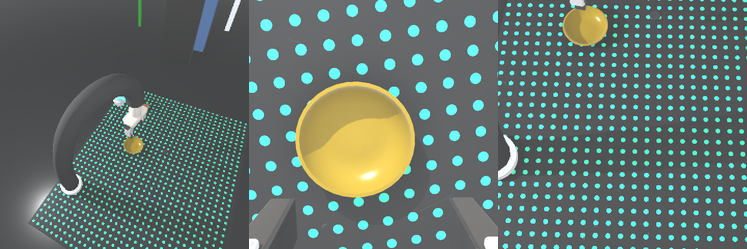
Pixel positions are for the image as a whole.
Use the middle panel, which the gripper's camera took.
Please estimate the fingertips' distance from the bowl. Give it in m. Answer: around 0.132 meters
